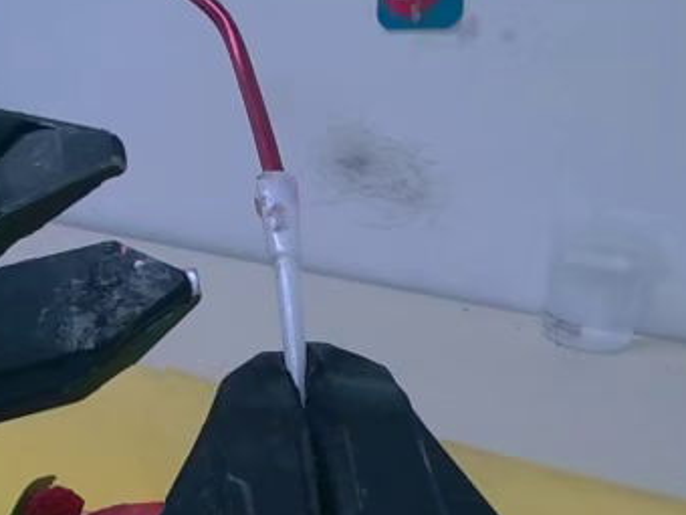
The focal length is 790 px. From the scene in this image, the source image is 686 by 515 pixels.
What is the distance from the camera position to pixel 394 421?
0.08m

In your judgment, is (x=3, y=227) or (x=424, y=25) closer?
(x=3, y=227)

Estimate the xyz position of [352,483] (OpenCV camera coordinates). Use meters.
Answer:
(0.001, 0.020, 0.068)

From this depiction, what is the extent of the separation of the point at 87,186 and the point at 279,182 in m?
0.03

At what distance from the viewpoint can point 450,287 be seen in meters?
0.72

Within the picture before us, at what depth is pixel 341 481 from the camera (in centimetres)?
6.9

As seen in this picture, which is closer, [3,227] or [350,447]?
[350,447]

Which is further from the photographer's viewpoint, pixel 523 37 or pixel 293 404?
pixel 523 37

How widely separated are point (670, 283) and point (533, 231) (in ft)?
0.36

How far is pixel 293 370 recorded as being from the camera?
0.280 ft

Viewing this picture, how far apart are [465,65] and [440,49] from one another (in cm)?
2.5

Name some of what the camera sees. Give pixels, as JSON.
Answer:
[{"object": "candle", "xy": [235, 57]}]

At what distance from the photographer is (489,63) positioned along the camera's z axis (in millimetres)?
672

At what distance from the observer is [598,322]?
620mm

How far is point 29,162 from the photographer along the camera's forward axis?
0.346ft

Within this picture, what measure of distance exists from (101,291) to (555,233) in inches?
23.16

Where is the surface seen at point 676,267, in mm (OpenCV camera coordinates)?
(253, 9, 645)

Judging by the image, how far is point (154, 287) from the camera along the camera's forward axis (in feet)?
0.41
